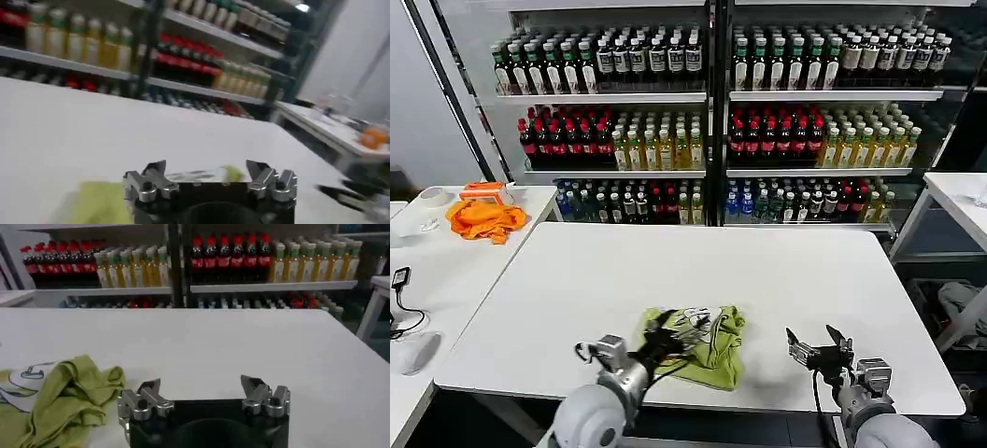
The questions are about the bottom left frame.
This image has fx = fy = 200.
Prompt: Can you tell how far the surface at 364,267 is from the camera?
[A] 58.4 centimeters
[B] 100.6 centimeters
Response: B

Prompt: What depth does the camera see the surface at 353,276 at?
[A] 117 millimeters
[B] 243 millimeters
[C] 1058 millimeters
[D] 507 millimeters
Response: C

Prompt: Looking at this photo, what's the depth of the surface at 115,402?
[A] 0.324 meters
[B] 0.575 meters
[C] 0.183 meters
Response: A

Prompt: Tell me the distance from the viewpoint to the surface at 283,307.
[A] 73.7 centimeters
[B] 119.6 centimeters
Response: B

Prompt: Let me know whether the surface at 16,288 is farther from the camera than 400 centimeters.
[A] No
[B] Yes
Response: A

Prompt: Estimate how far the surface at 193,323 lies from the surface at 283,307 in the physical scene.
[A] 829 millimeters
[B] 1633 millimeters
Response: A

